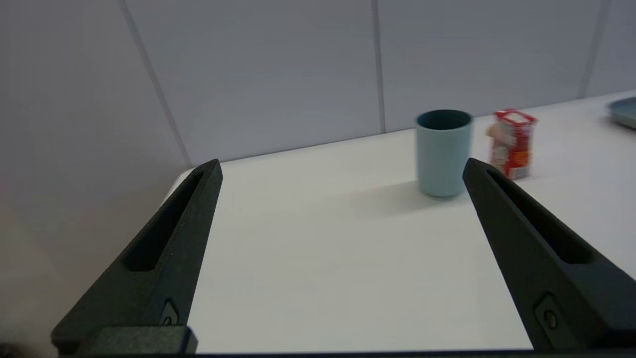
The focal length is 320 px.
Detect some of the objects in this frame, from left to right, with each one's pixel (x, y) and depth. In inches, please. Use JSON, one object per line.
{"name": "light blue cup", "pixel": [443, 138], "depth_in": 15.3}
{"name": "red snack box", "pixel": [512, 132], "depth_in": 16.6}

